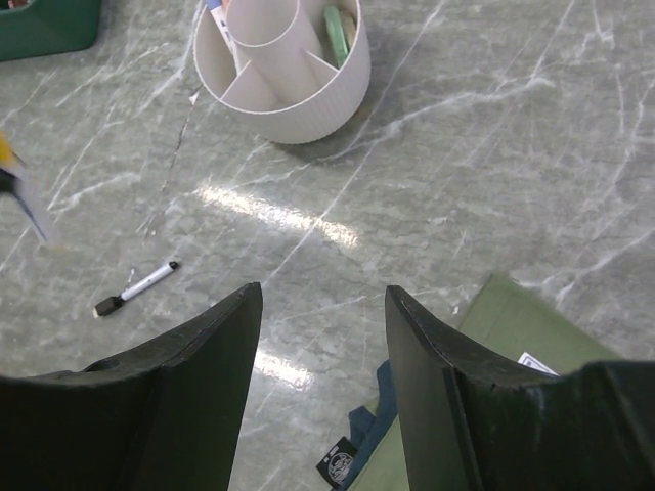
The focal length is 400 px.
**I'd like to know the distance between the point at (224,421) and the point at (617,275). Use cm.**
It's about 35.5 centimetres.

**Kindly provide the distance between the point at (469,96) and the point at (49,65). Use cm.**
Estimated: 52.7 centimetres.

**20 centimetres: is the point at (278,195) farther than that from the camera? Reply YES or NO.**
YES

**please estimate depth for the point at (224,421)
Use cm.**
The camera is 10.4 centimetres from the point at (224,421).

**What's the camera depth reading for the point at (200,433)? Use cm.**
Around 8.6 centimetres.

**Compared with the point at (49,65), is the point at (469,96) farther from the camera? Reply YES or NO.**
NO

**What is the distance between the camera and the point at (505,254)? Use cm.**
Maybe 35.9 centimetres.

